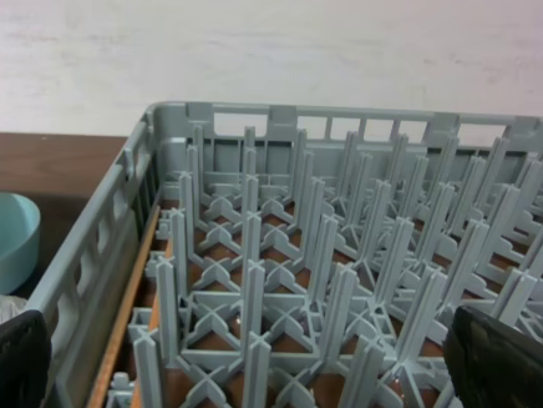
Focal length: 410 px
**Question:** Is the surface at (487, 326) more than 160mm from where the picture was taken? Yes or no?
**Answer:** no

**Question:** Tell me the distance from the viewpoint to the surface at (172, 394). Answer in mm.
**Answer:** approx. 239mm

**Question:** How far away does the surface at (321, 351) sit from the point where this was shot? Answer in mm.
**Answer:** approx. 261mm

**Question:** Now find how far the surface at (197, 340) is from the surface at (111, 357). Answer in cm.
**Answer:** approx. 5.6cm

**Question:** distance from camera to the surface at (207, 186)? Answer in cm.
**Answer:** approx. 43.0cm

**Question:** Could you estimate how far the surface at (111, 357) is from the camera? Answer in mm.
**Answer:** approx. 250mm

